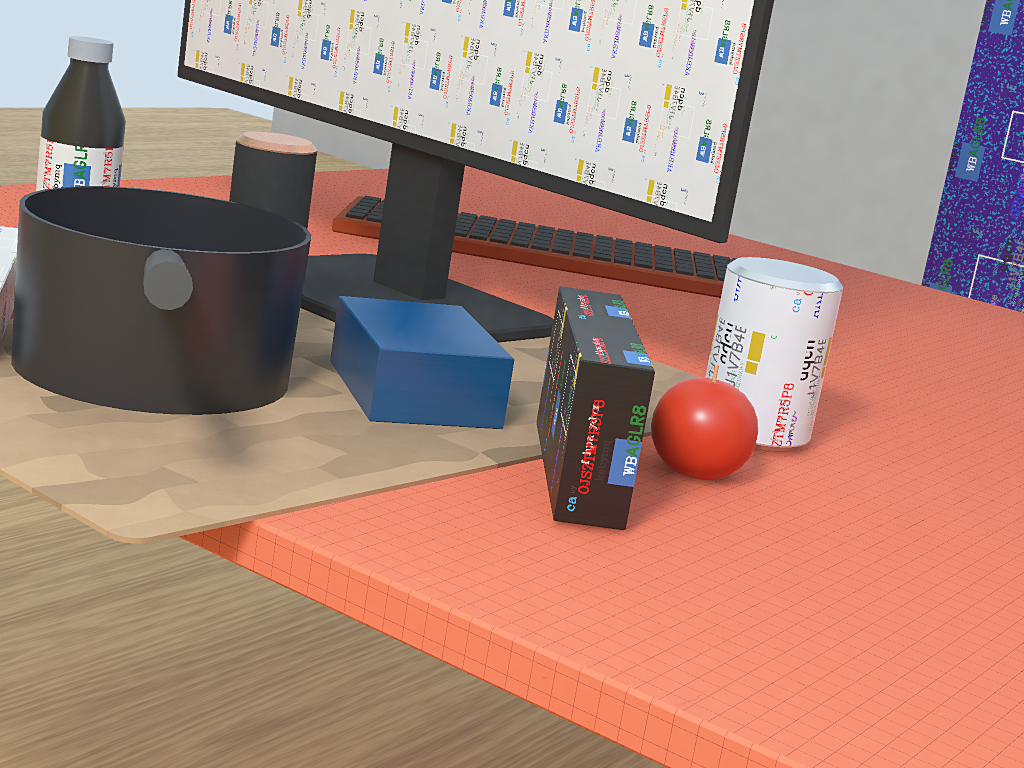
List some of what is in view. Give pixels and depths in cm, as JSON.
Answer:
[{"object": "monitor", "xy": [500, 109], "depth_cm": 118.6}, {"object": "can", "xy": [776, 343], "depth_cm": 104.7}]

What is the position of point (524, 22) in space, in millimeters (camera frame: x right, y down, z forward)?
(9, -249, 1163)

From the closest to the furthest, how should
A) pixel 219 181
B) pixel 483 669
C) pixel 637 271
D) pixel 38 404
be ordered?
pixel 483 669
pixel 38 404
pixel 637 271
pixel 219 181

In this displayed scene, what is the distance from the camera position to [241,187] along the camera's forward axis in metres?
1.094

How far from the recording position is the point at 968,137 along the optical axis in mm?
1784

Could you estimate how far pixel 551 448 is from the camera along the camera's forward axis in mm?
939

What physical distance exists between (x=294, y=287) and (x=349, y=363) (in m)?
0.082

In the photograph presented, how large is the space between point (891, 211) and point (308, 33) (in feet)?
12.253

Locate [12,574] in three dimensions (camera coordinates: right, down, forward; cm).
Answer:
(-70.5, 26.9, 238.7)

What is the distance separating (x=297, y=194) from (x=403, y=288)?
0.203 meters

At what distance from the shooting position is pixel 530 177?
3.849 ft

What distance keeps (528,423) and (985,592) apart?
297mm

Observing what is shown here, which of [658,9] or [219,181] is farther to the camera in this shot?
[219,181]

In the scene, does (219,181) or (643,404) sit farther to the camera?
(219,181)

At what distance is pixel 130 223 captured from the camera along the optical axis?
107.5cm

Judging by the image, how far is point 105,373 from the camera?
3.088ft

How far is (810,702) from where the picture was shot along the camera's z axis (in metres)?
0.724

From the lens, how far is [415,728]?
7.008 ft
